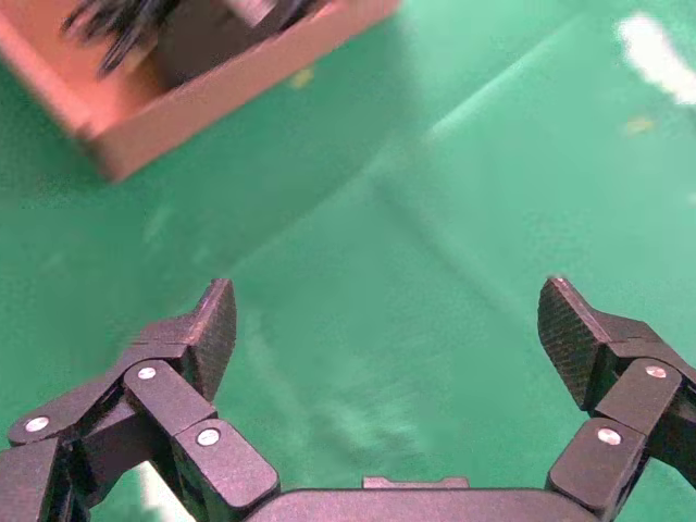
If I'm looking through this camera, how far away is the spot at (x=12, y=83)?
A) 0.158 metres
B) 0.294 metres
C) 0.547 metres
B
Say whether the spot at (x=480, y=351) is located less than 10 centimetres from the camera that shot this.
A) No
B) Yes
A
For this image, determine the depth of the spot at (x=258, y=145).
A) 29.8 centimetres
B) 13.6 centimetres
A
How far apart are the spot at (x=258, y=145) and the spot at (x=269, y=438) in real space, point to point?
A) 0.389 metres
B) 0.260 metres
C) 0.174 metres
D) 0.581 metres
C
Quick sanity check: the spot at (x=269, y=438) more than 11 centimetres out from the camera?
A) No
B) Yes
B
